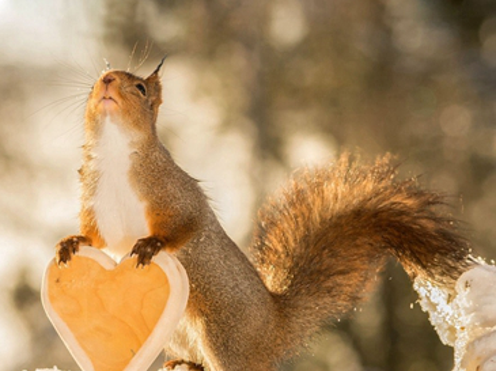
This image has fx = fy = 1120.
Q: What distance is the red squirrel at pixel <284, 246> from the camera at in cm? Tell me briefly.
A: The red squirrel at pixel <284, 246> has a depth from the camera of 67.4 cm.
